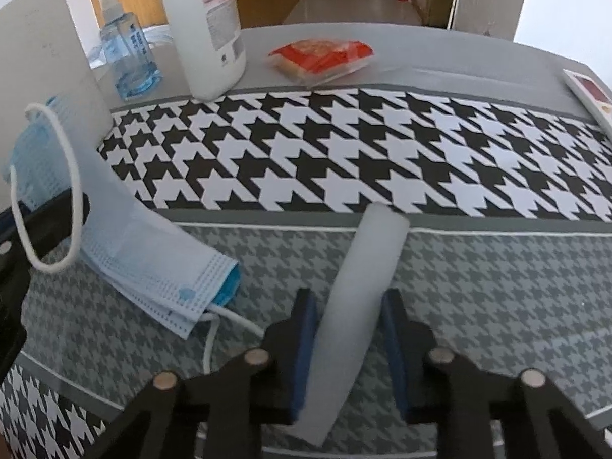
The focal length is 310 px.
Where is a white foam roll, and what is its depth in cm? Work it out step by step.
Location: (366, 308)
Edge pixels: (321, 315), (373, 334)
Apparent span = sqrt((373 - 321)^2 + (334 - 315)^2) = 55 px
Real span: about 2.2 cm
Depth = focal length * real span / apparent span = 310 * 2.2 / 55 = 12.4 cm
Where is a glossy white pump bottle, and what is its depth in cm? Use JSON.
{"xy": [203, 10], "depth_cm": 16.4}
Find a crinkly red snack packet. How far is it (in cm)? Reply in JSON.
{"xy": [322, 58], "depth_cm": 21.5}
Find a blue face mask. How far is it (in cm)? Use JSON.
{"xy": [145, 257], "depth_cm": 12.5}
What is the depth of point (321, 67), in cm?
21.3
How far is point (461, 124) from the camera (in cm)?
20.3
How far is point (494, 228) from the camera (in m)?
0.152
